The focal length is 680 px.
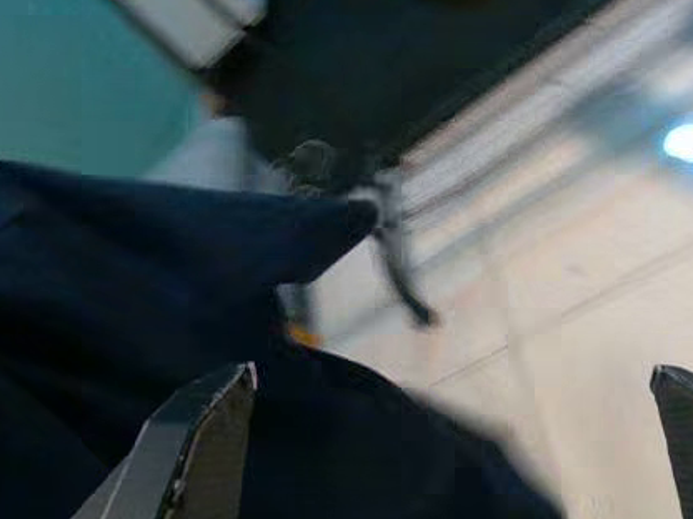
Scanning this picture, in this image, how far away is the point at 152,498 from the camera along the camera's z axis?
7.6cm

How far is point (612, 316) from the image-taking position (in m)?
0.91

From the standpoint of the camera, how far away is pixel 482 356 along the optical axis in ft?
3.47

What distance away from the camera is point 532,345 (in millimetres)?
988

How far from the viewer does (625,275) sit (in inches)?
36.62

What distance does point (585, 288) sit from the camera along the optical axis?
3.181ft
